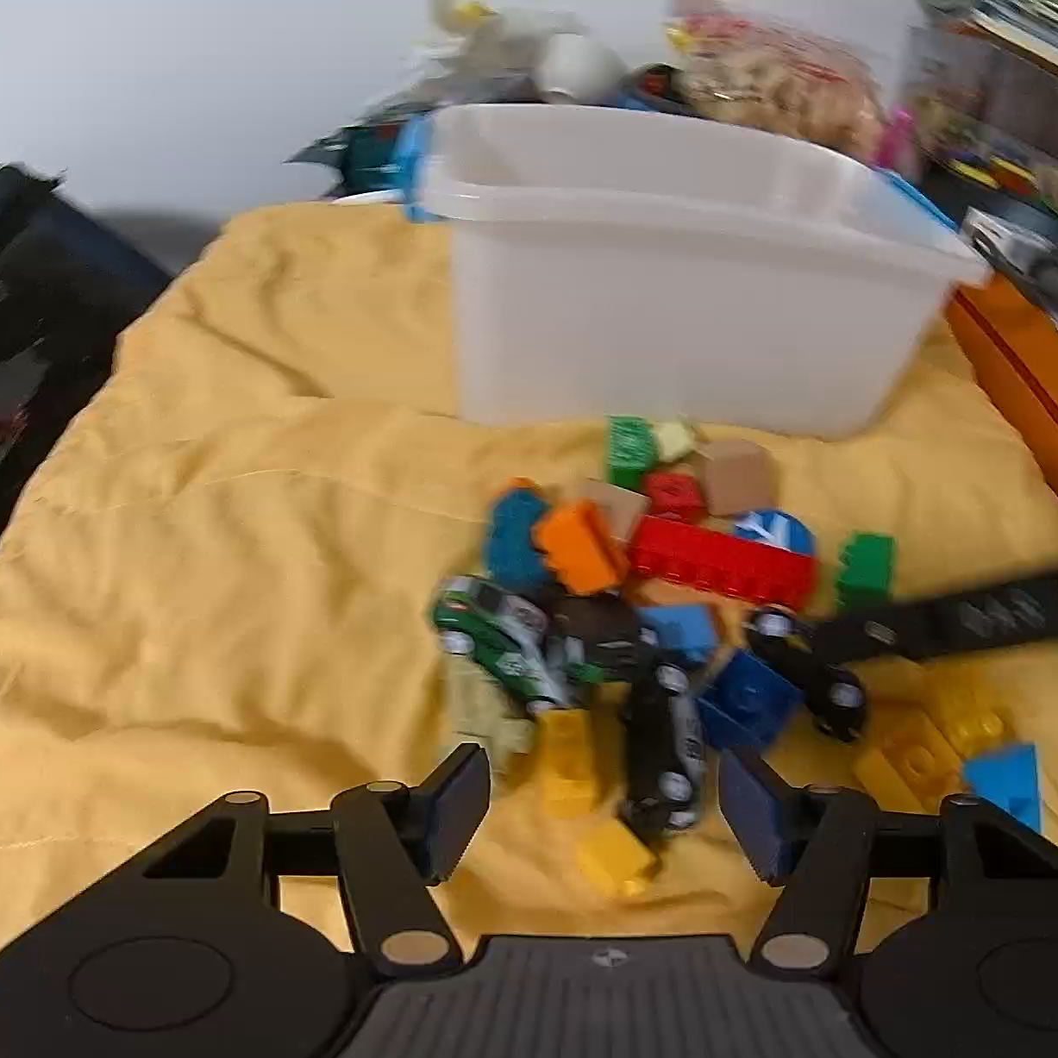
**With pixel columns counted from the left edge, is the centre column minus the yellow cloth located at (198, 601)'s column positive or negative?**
positive

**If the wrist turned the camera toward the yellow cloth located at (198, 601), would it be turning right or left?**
left

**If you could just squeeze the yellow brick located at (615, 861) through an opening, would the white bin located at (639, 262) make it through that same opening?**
no

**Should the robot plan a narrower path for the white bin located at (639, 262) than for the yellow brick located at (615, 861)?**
no

